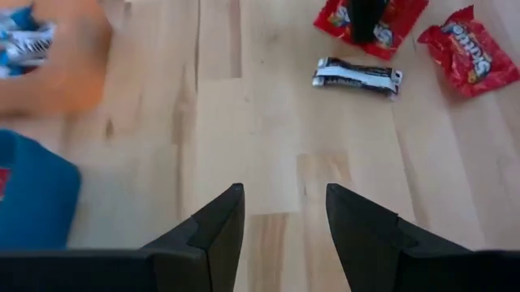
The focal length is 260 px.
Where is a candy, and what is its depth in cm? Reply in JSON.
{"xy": [481, 70], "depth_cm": 22.3}
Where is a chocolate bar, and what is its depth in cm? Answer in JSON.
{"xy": [379, 79], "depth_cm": 22.6}
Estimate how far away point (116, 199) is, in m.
0.223
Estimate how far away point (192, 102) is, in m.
0.246
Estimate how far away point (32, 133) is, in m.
0.249
